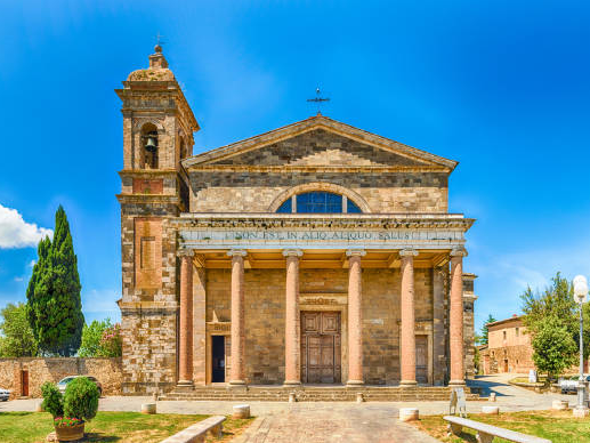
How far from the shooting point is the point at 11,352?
1759 inches

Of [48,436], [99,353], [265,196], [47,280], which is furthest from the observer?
[99,353]

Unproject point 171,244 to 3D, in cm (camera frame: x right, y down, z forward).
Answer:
(-606, 115, 2948)

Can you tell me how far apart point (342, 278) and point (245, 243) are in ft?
21.1

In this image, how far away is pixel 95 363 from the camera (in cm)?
3014

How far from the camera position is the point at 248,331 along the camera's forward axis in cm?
2943

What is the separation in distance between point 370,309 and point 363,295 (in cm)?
80

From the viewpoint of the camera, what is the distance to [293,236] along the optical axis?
26.0 metres

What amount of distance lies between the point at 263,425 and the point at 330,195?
13.7 meters

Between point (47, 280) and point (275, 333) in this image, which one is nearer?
point (275, 333)

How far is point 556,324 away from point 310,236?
51.9 feet

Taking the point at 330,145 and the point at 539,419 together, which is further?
the point at 330,145

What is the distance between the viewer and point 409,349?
81.5 ft

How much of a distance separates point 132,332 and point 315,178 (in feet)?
37.9

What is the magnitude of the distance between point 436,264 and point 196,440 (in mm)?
17989

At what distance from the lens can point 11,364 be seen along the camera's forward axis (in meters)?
30.7

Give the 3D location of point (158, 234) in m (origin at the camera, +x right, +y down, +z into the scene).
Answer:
(-6.77, 0.65, 29.66)

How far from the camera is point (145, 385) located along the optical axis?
2869cm

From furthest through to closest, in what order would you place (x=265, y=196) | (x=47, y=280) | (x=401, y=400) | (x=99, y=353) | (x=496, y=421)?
(x=99, y=353) → (x=47, y=280) → (x=265, y=196) → (x=401, y=400) → (x=496, y=421)

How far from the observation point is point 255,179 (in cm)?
2877

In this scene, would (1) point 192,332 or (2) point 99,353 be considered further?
(2) point 99,353

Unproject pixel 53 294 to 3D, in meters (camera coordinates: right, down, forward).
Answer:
(-14.31, 4.29, 35.63)

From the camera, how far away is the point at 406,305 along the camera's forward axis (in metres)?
25.2
